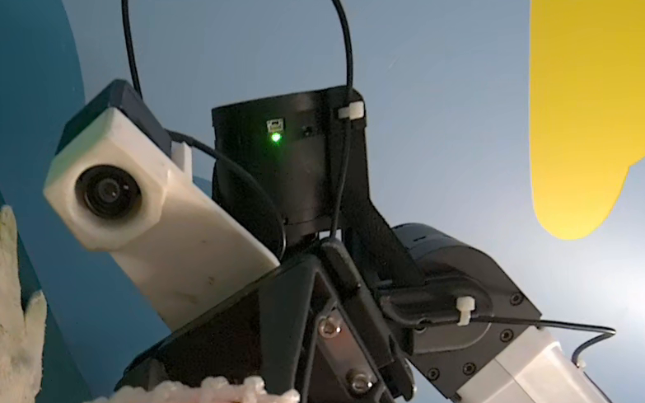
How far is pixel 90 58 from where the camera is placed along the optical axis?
0.506m

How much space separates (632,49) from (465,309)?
1.385 ft

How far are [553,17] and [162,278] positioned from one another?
19.52 inches

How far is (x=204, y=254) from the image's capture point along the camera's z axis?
190 mm

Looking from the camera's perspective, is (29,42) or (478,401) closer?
(478,401)

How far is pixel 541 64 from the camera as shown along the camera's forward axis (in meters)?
0.596

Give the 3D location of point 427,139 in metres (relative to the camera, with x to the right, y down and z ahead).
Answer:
(0.090, -0.046, 0.588)

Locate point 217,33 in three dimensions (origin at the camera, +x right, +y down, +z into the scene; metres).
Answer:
(-0.100, -0.134, 0.529)

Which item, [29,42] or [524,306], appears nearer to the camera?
[524,306]

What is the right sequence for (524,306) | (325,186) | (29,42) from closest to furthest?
1. (325,186)
2. (524,306)
3. (29,42)

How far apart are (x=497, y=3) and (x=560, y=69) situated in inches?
3.29

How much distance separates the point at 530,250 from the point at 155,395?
0.591m

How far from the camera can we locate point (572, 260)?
0.650 m

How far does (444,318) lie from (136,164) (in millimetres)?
166

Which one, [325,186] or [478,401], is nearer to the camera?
[325,186]

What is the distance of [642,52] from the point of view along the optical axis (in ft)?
2.007

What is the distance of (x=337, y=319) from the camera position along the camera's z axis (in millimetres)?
179

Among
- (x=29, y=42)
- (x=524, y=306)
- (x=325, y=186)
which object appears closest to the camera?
(x=325, y=186)

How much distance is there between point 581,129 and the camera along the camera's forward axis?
0.618 m

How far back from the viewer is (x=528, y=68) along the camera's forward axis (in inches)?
23.40

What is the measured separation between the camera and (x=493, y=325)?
0.284 m

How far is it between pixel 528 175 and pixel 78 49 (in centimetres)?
44.1

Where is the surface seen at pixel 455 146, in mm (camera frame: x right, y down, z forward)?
(117, -40, 596)
